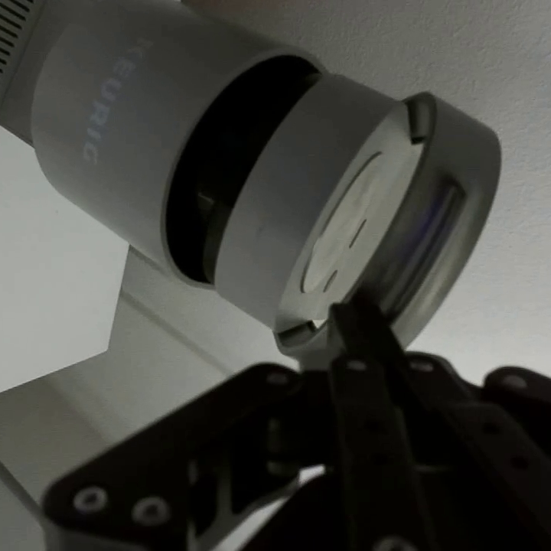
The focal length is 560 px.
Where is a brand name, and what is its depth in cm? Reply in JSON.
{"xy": [125, 66], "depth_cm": 21.7}
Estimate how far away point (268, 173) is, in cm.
19.5
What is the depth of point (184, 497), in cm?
8.8
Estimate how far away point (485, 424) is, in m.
0.099
